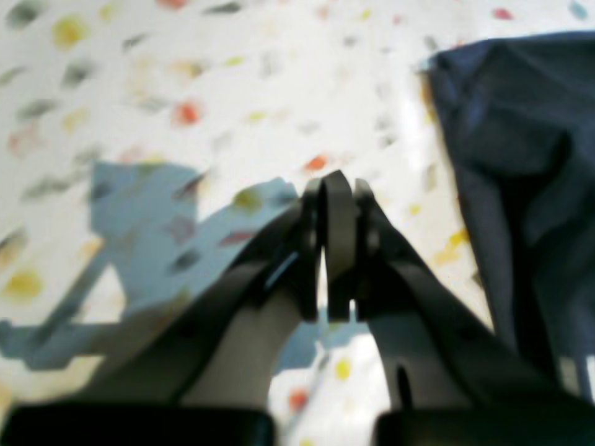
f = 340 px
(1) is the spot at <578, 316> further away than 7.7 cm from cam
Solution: Yes.
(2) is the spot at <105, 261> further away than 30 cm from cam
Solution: No.
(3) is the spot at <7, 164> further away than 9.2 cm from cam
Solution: Yes.
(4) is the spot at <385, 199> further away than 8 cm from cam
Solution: Yes.
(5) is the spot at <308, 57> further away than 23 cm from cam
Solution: No.
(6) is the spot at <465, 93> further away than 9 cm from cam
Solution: Yes.
